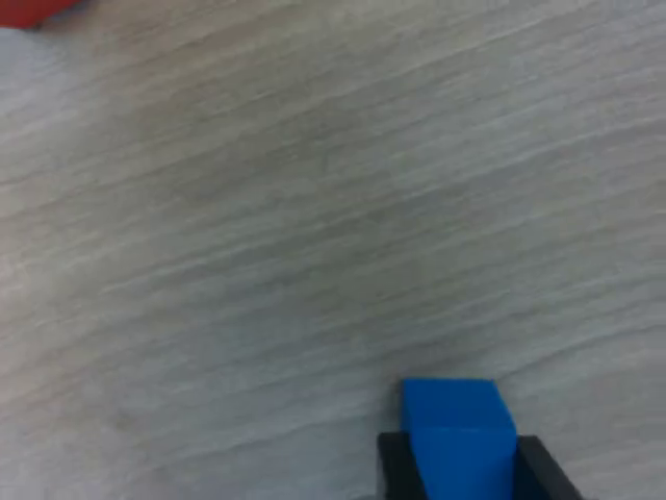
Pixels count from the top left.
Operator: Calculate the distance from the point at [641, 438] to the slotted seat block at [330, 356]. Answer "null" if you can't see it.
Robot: null
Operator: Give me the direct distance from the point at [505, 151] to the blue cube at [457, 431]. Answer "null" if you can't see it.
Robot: roughly 6.9 cm
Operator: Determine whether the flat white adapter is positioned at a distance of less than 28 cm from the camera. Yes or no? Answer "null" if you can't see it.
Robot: null
